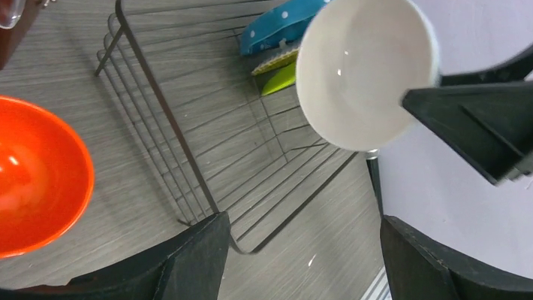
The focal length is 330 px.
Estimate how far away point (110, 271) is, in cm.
7.9
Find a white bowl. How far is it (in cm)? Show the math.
Position in the image: (369, 50)
Edge pixels: (296, 74), (438, 74)
Size in pixels = 438 - 296 = 142 px
Physical size ~ 11.0 cm
Depth = focal length * physical size / size in pixels = 330 * 11.0 / 142 = 25.6 cm
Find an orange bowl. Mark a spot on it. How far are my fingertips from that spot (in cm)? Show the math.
Where the fingertips would meet: pixel (302, 219), depth ~ 14.9 cm
Orange bowl: pixel (43, 174), depth ~ 25.8 cm
Forward = object depth - fingertip depth = 25.8 - 14.9 = 10.9 cm
Right of the fingertips ~ -21.1 cm
Down from the fingertips ~ -2.2 cm
Distance = sqrt(forward**2 + right**2 + down**2) = sqrt(10.9**2 + (-21.1)**2 + (-2.2)**2) = 23.9 cm
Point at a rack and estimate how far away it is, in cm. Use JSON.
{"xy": [242, 159], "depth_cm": 46.3}
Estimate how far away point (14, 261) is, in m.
0.261
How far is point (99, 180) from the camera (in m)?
0.316
